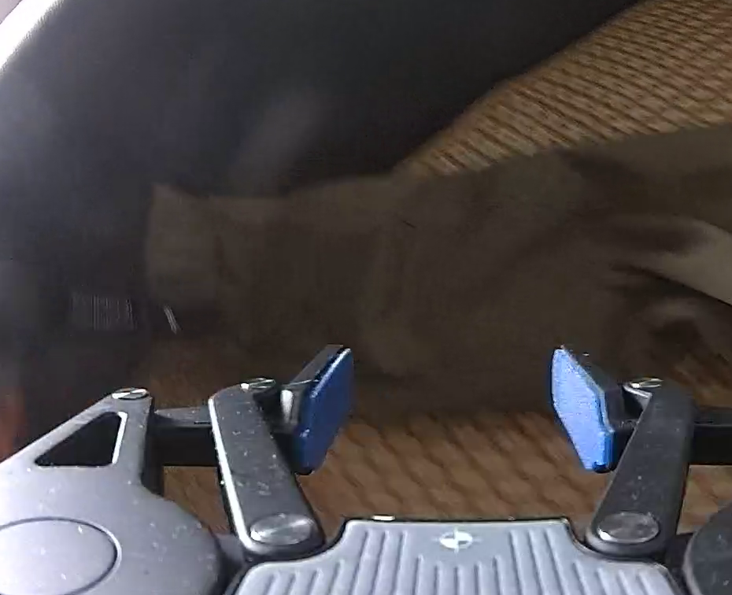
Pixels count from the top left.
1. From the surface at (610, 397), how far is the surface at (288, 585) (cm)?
roughly 6.4 centimeters
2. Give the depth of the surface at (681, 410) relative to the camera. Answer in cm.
Somewhere near 8.1 centimeters.
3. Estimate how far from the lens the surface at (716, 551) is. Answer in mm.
The depth is 49 millimeters.
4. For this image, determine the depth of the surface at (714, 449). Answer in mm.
That's 79 millimeters.
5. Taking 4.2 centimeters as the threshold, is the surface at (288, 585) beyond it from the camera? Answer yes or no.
yes
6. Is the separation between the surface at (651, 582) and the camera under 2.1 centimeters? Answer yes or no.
no
